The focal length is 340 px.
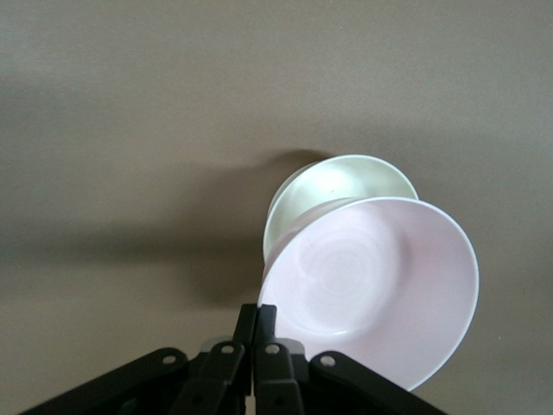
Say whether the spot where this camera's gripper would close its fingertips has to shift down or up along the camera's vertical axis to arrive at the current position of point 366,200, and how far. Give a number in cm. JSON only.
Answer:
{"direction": "up", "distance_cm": 6.7}

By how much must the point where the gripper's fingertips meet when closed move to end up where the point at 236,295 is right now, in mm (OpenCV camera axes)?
(-23, 4, 99)

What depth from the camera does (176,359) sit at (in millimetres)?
110

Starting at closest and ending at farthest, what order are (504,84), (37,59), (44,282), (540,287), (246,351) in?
(246,351)
(37,59)
(44,282)
(504,84)
(540,287)

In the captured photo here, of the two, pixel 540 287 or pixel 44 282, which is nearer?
pixel 44 282

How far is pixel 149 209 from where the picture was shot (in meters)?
0.23

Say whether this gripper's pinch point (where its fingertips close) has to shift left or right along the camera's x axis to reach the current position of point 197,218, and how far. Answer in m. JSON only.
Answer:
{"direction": "left", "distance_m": 0.048}

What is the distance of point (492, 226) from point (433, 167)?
0.09m

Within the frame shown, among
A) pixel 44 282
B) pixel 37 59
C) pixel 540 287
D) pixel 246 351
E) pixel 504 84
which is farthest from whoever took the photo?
pixel 540 287

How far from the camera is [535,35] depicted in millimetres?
256

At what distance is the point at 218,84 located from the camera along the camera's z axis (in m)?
0.22

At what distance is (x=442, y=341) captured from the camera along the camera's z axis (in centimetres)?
17.9

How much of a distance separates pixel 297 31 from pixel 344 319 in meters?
0.19

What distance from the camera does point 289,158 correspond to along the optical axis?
0.24m

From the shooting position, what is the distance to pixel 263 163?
24.0cm

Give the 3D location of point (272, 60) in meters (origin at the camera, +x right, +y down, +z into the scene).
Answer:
(-0.004, -0.100, 0.221)

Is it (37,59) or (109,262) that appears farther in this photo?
(109,262)

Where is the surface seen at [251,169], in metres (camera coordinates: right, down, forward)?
(-0.019, -0.030, 0.239)

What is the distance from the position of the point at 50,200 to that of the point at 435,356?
25.2cm

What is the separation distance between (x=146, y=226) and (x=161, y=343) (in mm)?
97

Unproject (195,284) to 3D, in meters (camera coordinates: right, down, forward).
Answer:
(-0.063, 0.056, 0.254)

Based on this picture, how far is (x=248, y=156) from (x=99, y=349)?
186mm

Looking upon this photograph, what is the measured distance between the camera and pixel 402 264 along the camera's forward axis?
0.20 metres

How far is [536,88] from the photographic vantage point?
0.27 meters

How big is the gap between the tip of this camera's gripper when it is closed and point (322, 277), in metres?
0.06

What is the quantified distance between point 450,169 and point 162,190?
22.6cm

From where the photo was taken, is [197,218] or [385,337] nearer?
[385,337]
